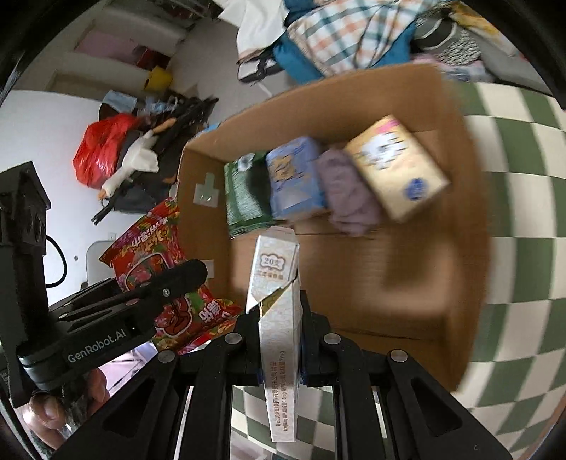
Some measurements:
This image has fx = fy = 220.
closest between the point at (152, 115) and the point at (413, 231): the point at (413, 231)
3D distance between the slim white carton at (276, 311) and the point at (274, 304): 3 millimeters
red bag pixel: (103, 152)
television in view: false
distance the point at (234, 374) to the point at (287, 131): 251 millimeters
